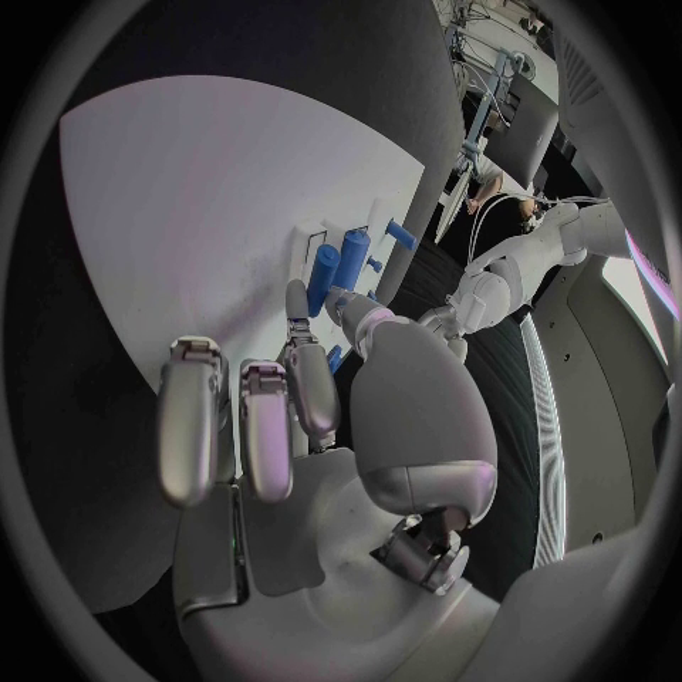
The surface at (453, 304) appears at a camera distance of 13 in.
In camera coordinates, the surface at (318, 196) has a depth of 5 in.
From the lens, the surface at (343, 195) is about 5 in away.
